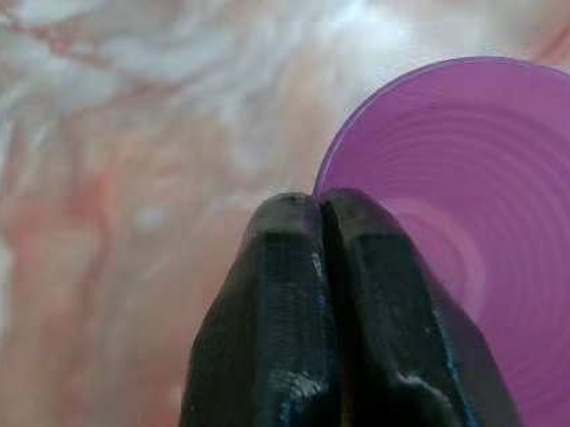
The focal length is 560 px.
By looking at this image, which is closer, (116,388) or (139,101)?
(116,388)

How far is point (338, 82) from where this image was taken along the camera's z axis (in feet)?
0.825

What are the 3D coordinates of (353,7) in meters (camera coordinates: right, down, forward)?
(0.034, -0.104, 0.271)

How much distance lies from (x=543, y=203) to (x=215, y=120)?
0.483 ft

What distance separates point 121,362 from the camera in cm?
20.5

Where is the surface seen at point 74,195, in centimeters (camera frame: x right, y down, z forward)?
(-9.2, -0.8, 23.8)

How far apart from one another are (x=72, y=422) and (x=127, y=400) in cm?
2.0

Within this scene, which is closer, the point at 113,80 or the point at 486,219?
the point at 486,219

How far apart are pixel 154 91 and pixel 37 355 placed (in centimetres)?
12.6

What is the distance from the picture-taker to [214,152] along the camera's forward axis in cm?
24.1

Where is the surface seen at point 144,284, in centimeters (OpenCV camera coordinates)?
(-5.5, 2.8, 21.7)

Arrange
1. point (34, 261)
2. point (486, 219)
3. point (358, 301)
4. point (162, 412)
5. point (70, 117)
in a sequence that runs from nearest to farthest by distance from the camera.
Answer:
point (358, 301), point (486, 219), point (162, 412), point (34, 261), point (70, 117)

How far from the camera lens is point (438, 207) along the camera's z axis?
0.164 m

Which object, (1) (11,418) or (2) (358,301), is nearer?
(2) (358,301)

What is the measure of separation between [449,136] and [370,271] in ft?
0.289

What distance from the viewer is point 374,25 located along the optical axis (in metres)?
0.265

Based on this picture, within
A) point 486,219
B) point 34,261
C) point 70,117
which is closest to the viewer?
point 486,219

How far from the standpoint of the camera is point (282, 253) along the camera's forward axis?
71 millimetres

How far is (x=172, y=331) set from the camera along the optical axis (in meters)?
0.208

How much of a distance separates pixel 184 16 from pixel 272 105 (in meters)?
0.076

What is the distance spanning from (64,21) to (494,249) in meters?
0.245

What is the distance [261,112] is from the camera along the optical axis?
248 millimetres

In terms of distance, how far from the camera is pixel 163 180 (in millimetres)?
237
